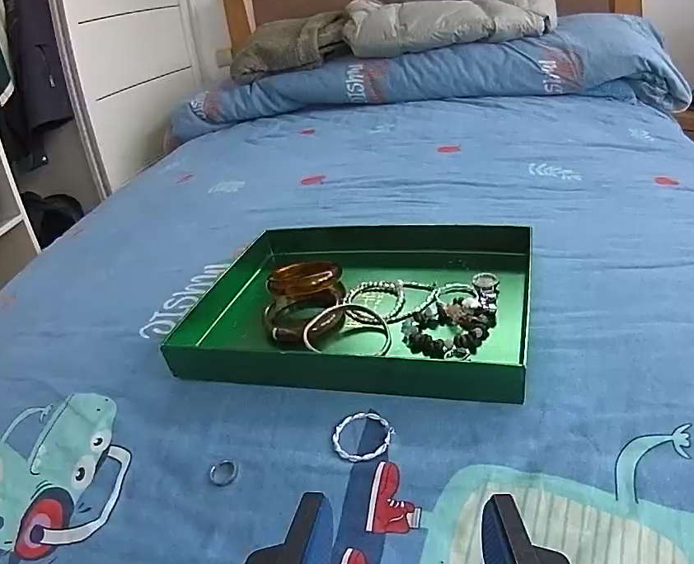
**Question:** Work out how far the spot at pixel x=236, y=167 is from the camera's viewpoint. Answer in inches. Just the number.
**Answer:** 41.4

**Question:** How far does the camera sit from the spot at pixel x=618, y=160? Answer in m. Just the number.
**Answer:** 0.769

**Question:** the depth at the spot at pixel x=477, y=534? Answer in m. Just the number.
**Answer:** 0.256

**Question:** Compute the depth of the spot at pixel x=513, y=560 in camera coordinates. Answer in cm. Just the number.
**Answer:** 8.2

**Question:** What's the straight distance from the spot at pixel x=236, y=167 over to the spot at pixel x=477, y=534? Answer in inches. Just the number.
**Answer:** 37.0

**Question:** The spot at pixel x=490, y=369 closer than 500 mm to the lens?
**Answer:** yes

